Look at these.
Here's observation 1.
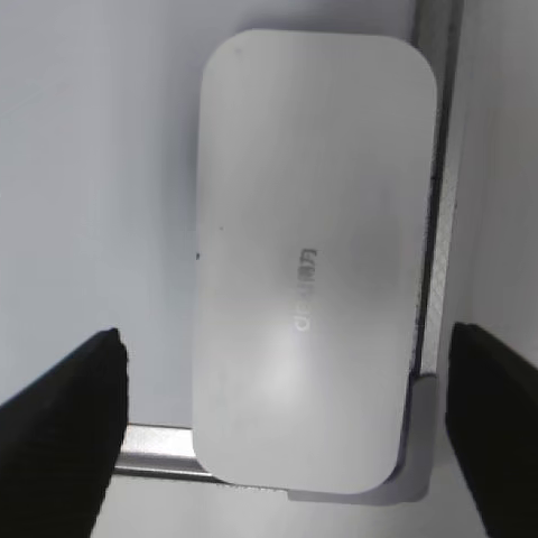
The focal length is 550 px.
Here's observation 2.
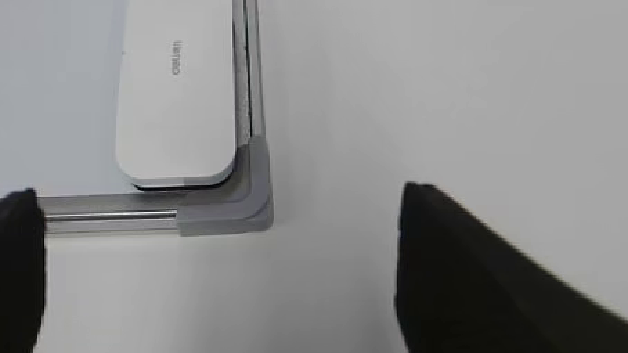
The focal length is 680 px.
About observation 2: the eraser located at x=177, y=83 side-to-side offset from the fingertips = left 17 mm
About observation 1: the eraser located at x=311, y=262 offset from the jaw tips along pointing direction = 35 mm
